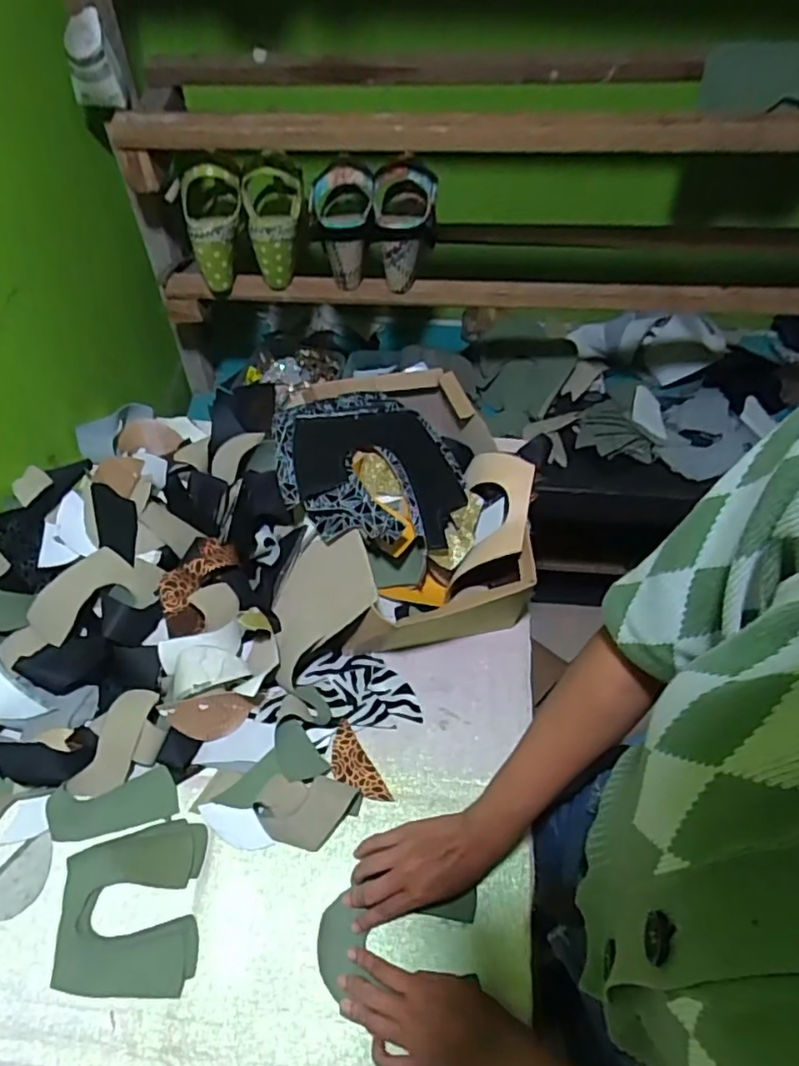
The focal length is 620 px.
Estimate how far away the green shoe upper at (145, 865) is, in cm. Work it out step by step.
Opposite edges: (173, 820), (172, 999)
True size parallel to the image plane ≈ 16.9 cm
Size in pixels = √((173 - 172)² + (999 - 820)²) = 179 px
Depth = focal length · true size / size in pixels = 620 · 16.9 / 179 = 58.5 cm
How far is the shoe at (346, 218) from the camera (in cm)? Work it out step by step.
Opposite edges: (348, 160), (341, 289)
True size parallel to the image plane ≈ 17.3 cm
Size in pixels = √((348 - 341)² + (289 - 160)²) = 129 px
Depth = focal length · true size / size in pixels = 620 · 17.3 / 129 = 83.1 cm
